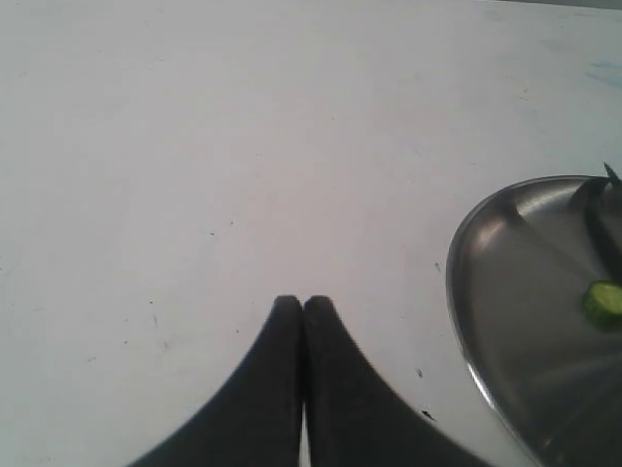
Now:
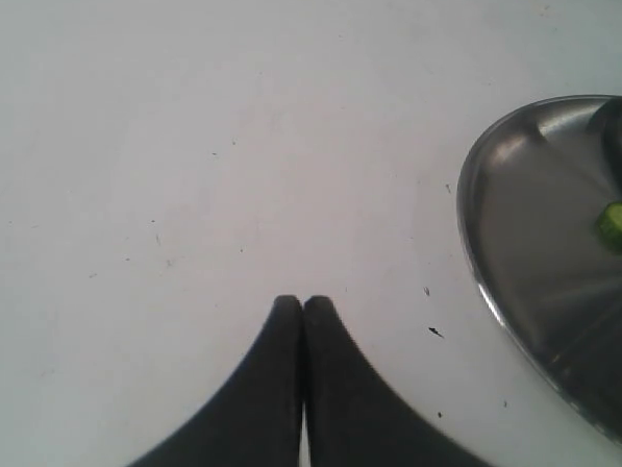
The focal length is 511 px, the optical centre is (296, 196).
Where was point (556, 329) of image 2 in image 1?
[547, 411]
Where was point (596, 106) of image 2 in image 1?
[575, 187]
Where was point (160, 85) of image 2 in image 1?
[162, 168]
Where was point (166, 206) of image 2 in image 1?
[164, 287]
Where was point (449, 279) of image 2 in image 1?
[440, 360]
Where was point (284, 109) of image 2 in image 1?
[280, 190]
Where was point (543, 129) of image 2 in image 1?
[522, 210]
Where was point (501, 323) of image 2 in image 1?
[491, 405]
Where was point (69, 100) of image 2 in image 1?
[75, 183]
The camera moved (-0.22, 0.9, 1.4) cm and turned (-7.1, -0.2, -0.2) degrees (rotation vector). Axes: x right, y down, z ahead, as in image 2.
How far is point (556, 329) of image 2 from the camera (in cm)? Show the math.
Match in image 1: (547, 411)
Lens distortion: small
Corrected for the turn = (547, 411) rotated by (7.1, 0.2, 0.2) degrees = (538, 341)
Disparity in x = 538 - 556 = -18 px
Pixels from centre = 538 - 296 = 242 px
Depth = (focal length * move right - pixels from centre * move ahead) / disparity = (511 * (-0.22) - 242 * 1.4) / (-18) = (-112.42 - 338.8) / (-18) = -451.22 / (-18) = 25.1 cm
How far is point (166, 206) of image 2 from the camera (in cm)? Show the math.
Match in image 1: (164, 287)
Lens distortion: small
Corrected for the turn = (164, 287) rotated by (7.1, 0.2, 0.2) degrees = (168, 222)
Disparity in y = 222 - 206 = 16 px
Pixels from centre = 222 - 196 = 26 px
Depth = (focal length * move down - pixels from centre * move ahead) / disparity = (511 * 0.9 - 26 * 1.4) / 16 = (459.9 - 36.4) / 16 = 423.5 / 16 = 26.5 cm
